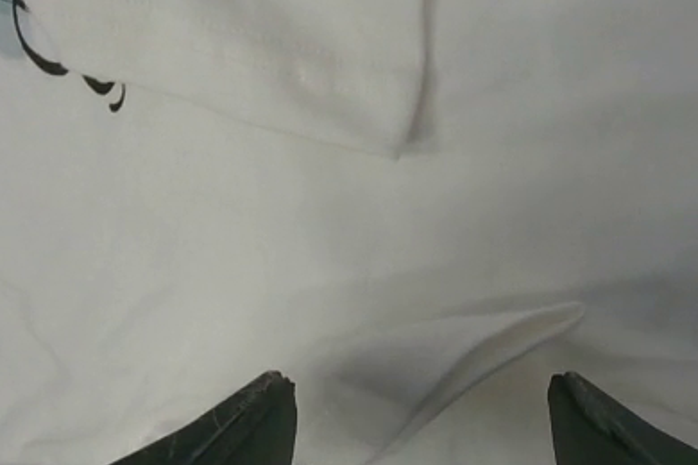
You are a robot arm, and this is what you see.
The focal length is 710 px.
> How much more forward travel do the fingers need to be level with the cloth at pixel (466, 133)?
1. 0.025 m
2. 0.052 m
2. 0.052 m
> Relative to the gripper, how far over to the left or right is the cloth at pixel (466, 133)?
0.010 m right.
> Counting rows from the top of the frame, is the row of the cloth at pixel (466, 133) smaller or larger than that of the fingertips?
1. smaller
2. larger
1. smaller
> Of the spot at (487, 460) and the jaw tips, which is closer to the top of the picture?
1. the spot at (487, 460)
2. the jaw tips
2. the jaw tips
